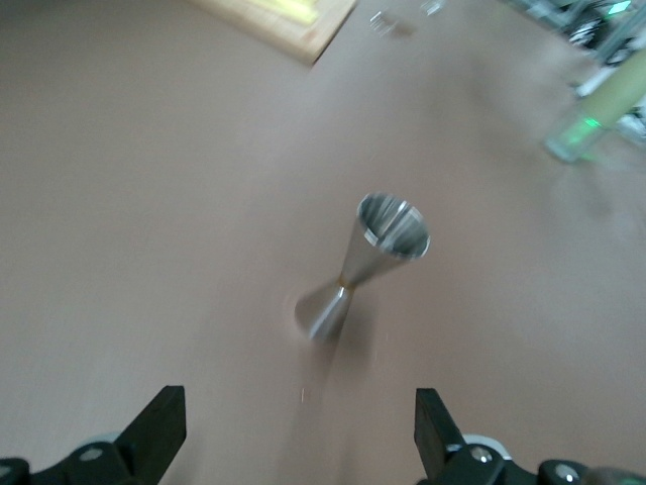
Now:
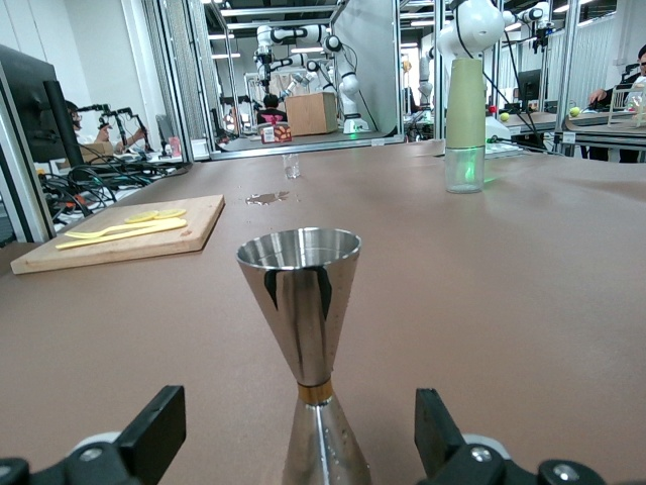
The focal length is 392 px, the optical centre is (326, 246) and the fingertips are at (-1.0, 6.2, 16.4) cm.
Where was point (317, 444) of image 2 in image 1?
[329, 303]
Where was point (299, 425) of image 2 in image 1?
[326, 290]
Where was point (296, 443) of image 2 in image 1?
[319, 295]
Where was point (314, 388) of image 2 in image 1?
[348, 281]
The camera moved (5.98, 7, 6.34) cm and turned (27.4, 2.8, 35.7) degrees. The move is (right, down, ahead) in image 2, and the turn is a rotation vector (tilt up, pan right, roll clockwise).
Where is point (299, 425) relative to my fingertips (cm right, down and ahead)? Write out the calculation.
Match in image 1: (326, 290)
Lens distortion: small
Corrected for the turn = (326, 290) rotated by (-27.4, -2.8, -35.7) degrees = (401, 490)
Parallax in x = 401 - 299 = 102 px
Pixels from centre = 401 - 326 = 75 px
Depth = (focal length · move right - pixels from centre · move ahead) / parallax = (392 · 5.98 - 75 · 6.34) / 102 = (2344.16 - 475.5) / 102 = 1868.66 / 102 = 18.3 cm
Right of the camera = (x - centre x) · depth / focal length = (299 - 326) · 18.3 / 392 = -1.3 cm
Down from the camera = (y - centre y) · depth / focal length = (425 - 246) · 18.3 / 392 = 8.4 cm
From the fingertips = (right, down, depth) - fingertips = (-1.3, 8.4, 18.3) - (-1.0, 6.2, 16.4) = (-0.3, 2.2, 1.9) cm
Would the fingertips close on that exact spot? no
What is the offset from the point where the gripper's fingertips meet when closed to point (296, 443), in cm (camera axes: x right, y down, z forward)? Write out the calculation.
Match in image 1: (319, 295)
Lens distortion: small
Corrected for the turn = (319, 295) rotated by (-27.4, -2.8, -35.7) degrees = (398, 501)
Parallax in x = 398 - 296 = 102 px
Pixels from centre = 398 - 326 = 72 px
Depth = (focal length · move right - pixels from centre · move ahead) / parallax = (392 · 5.98 - 72 · 6.34) / 102 = (2344.16 - 456.48) / 102 = 1887.68 / 102 = 18.5 cm
Right of the camera = (x - centre x) · depth / focal length = (296 - 326) · 18.5 / 392 = -1.4 cm
Down from the camera = (y - centre y) · depth / focal length = (443 - 246) · 18.5 / 392 = 9.3 cm
From the fingertips = (right, down, depth) - fingertips = (-1.4, 9.3, 18.5) - (-1.0, 6.2, 16.4) = (-0.4, 3.1, 2.1) cm
Would the fingertips close on that exact spot? no
